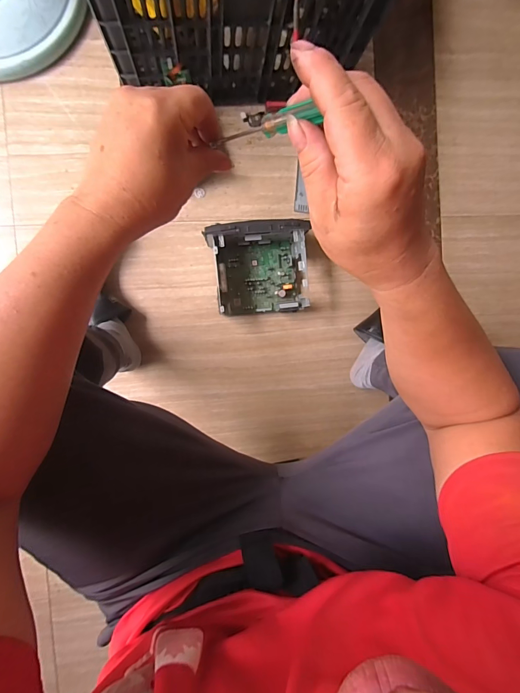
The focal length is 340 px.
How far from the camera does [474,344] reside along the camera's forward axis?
295 millimetres

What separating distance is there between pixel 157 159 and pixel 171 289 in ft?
1.793

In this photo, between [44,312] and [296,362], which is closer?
[44,312]

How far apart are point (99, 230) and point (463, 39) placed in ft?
3.482

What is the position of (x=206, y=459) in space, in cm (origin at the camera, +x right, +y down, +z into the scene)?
(-6.6, 14.0, 42.4)

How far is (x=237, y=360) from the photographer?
787 mm

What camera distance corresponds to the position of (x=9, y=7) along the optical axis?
68.3cm

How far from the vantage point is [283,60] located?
67.6 centimetres

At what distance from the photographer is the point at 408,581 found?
0.928 feet

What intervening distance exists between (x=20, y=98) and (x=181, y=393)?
713mm

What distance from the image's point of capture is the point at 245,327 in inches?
30.66

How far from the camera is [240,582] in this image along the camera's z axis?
1.138 feet

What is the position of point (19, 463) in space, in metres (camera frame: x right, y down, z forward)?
(-0.169, 0.082, 0.241)

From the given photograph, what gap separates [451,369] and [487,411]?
60mm

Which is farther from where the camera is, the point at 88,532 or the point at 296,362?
the point at 296,362

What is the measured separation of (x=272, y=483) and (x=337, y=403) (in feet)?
1.306

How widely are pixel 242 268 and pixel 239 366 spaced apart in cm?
22.0

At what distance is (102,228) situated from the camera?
0.236 meters

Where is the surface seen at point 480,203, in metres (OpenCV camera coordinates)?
(0.538, -0.349, 0.843)

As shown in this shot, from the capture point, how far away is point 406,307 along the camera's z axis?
251 mm

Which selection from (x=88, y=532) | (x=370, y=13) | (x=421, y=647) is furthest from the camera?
(x=370, y=13)

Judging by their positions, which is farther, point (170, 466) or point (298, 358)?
point (298, 358)

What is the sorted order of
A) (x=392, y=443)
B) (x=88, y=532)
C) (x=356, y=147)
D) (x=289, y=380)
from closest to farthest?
(x=356, y=147)
(x=88, y=532)
(x=392, y=443)
(x=289, y=380)
